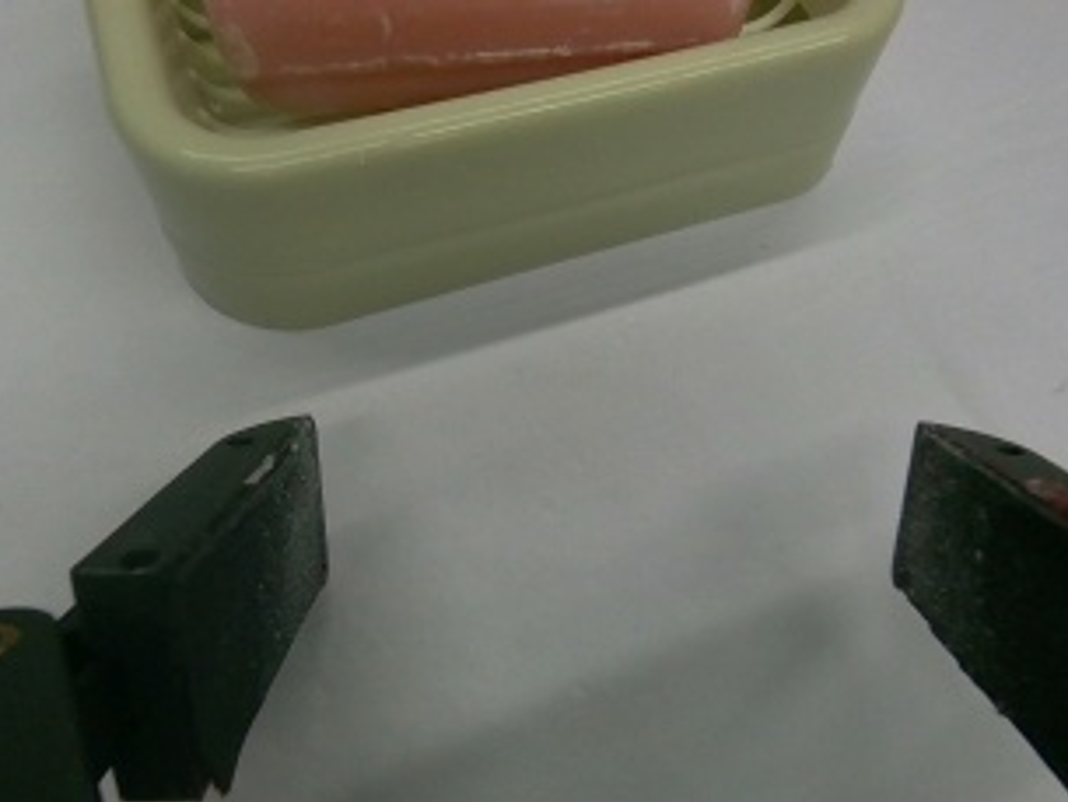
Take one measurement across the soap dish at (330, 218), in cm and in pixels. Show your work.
Real size ≈ 11.1 cm
Edge pixels: (138, 164), (828, 164)
Size in pixels = 828 - 138 = 690 px
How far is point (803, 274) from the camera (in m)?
0.133
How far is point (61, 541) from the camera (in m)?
0.105
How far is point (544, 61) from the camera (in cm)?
10.9
